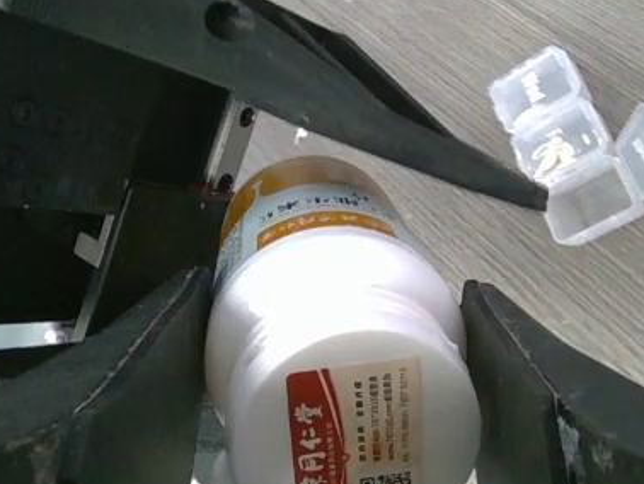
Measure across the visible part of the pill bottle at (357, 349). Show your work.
Physical size ~ 4.6 cm
Endpoints: (207, 374), (464, 333)
Apparent size = sqrt((464 - 207)**2 + (374 - 333)**2) = 260 px
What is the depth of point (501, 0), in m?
0.382
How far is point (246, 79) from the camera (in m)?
0.147
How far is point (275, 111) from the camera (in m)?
0.151
